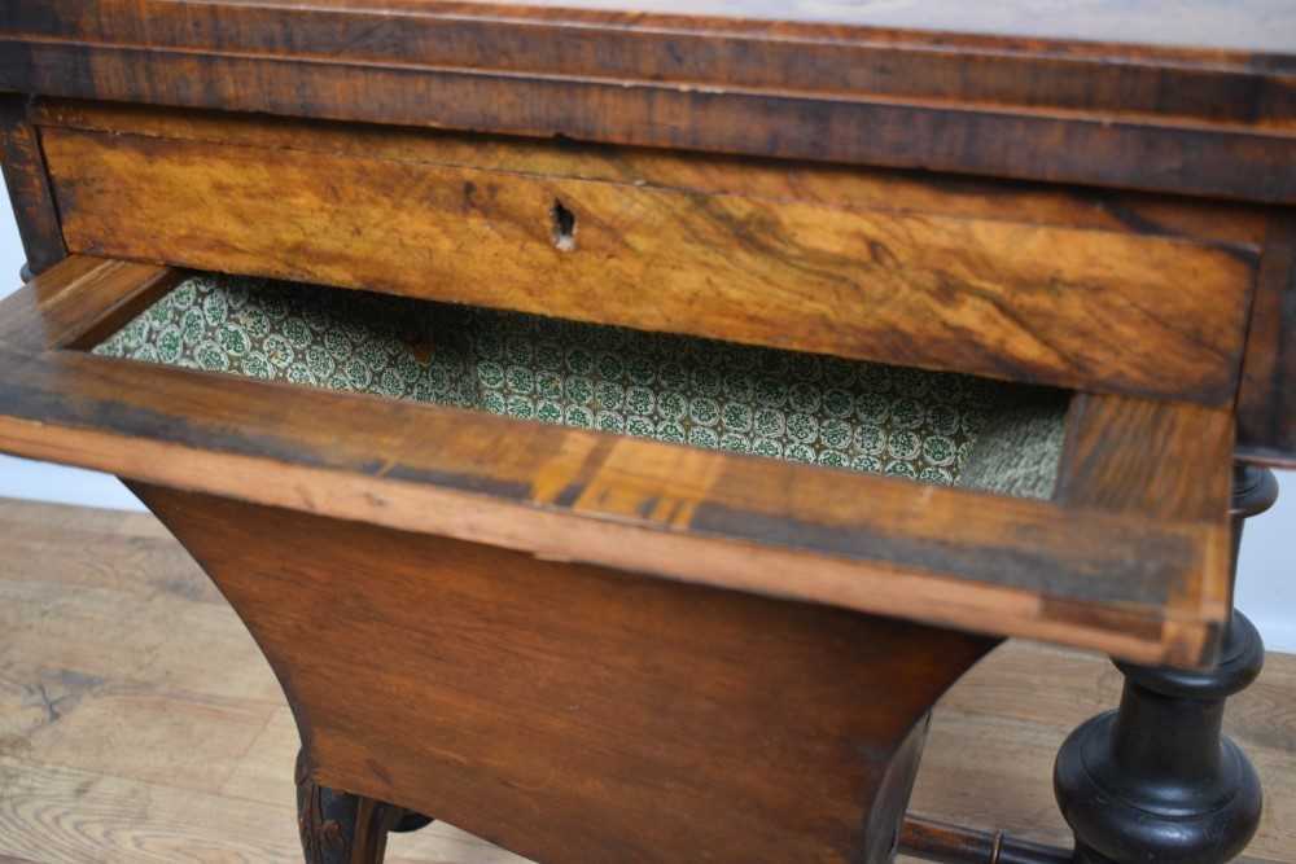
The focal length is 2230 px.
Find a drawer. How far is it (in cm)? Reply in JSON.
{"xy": [678, 248], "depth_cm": 87.4}
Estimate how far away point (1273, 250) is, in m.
0.801
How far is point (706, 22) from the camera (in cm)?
82.9
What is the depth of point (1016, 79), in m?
0.798
